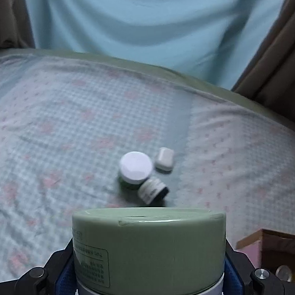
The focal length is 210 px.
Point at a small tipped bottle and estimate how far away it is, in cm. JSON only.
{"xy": [152, 190], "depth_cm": 41.6}
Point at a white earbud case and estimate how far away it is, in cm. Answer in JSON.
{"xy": [165, 159], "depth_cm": 49.4}
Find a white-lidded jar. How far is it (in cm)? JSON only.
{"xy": [136, 168], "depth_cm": 43.0}
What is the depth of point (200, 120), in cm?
60.1
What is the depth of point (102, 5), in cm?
69.1
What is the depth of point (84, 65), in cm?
64.0
